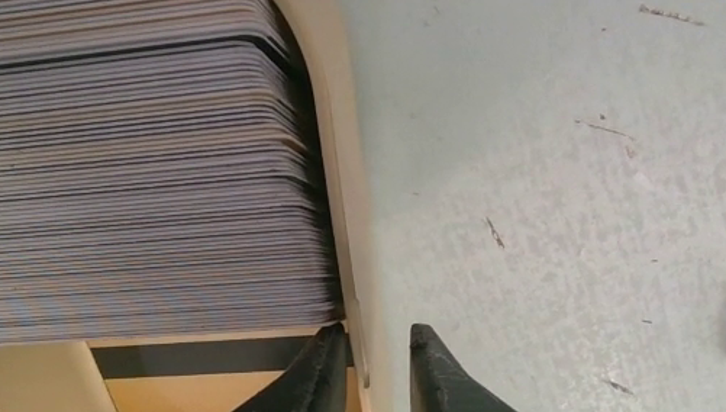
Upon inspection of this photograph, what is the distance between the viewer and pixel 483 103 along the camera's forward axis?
155mm

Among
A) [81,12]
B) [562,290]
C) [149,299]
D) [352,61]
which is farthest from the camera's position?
[562,290]

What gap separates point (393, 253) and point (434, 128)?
39mm

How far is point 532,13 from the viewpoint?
0.144 m

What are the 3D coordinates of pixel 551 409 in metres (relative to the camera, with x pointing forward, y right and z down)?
(0.199, 0.063, 0.067)

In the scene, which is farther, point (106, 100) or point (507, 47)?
point (507, 47)

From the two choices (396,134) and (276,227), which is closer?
(276,227)

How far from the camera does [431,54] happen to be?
151 millimetres

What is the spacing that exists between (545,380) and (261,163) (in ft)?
0.418

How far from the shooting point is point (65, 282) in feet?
0.419

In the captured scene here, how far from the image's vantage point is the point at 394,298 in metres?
0.184

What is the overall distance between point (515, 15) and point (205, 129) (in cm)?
7.7

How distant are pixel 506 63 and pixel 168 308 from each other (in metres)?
0.095

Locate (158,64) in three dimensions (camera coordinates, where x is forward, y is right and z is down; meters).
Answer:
(0.107, -0.034, -0.023)

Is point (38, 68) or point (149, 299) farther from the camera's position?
point (149, 299)

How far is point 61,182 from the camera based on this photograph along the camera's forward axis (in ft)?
0.385

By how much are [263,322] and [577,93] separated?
0.092m

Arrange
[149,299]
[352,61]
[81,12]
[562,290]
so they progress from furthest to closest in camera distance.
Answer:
1. [562,290]
2. [352,61]
3. [149,299]
4. [81,12]

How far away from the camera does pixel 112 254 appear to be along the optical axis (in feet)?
0.408

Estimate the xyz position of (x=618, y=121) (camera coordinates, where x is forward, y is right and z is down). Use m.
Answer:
(0.153, 0.063, -0.021)

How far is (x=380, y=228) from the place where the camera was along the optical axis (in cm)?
17.4

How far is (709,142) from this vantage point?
15.3 centimetres

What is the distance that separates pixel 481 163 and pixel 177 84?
0.083 metres
